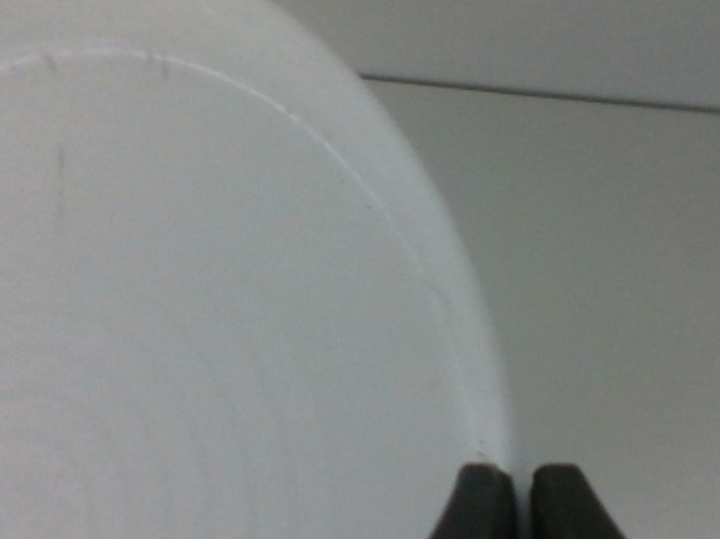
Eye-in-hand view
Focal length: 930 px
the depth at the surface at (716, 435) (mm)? 237 mm
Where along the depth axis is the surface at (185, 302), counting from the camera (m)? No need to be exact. 0.15 m
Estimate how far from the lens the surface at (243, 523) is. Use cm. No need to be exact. 15 cm
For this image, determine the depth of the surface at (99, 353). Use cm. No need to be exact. 16 cm
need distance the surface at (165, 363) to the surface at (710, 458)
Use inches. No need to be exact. 6 in
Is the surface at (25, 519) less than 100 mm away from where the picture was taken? No
